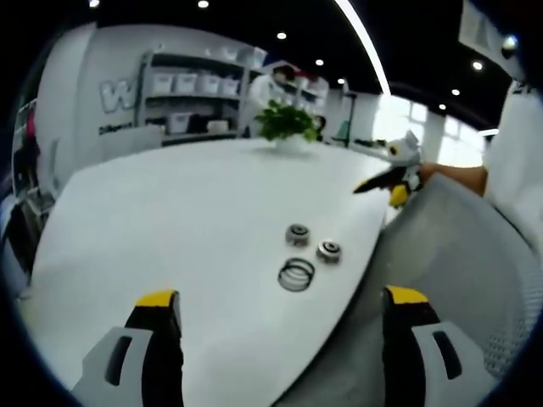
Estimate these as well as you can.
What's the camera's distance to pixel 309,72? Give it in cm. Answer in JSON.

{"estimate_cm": 340.8}

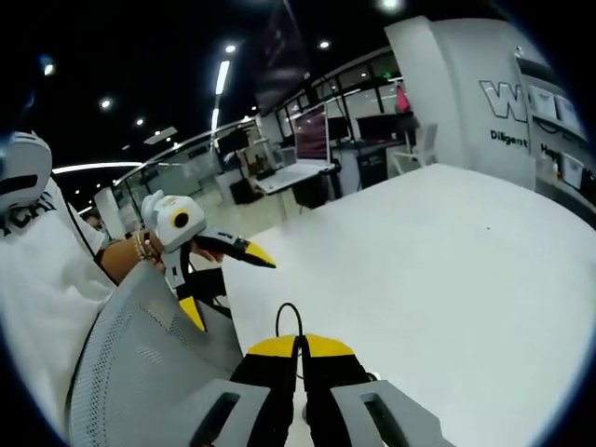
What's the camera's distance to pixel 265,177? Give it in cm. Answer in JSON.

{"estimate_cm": 86.9}

